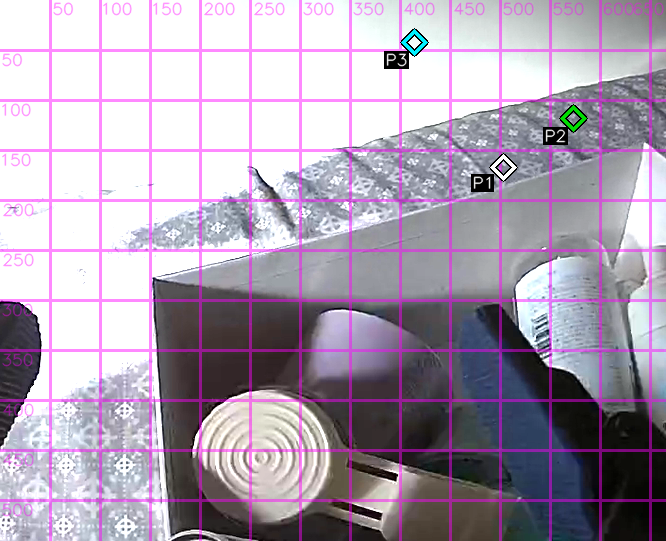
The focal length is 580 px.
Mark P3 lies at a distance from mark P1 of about 71.6 centimetres.
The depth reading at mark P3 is 109.5 centimetres.
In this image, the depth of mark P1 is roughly 48.2 centimetres.
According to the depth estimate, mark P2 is 52.1 centimetres from the camera.
